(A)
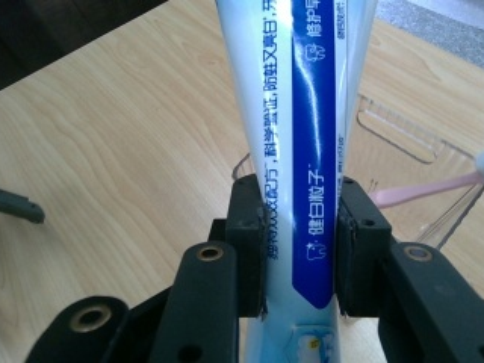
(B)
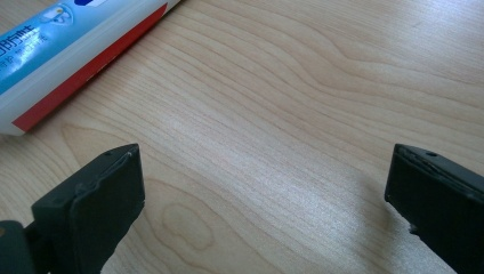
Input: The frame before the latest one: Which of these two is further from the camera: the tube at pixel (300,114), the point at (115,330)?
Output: That's the tube at pixel (300,114).
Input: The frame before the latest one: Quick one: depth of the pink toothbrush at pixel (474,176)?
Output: Close to 15.7 centimeters.
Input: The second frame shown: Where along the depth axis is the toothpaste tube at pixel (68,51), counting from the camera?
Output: It's roughly 12.3 centimeters from the lens.
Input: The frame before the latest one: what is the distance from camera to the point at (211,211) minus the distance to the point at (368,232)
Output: Roughly 23.0 centimeters.
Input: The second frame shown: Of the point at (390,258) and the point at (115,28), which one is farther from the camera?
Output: My answer is the point at (115,28).
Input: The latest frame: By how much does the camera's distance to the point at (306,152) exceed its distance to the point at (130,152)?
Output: The point at (306,152) is 3.4 centimeters farther back.
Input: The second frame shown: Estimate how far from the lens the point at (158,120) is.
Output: Approximately 13.0 centimeters.
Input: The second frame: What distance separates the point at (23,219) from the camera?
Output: I'd say 10.8 centimeters.
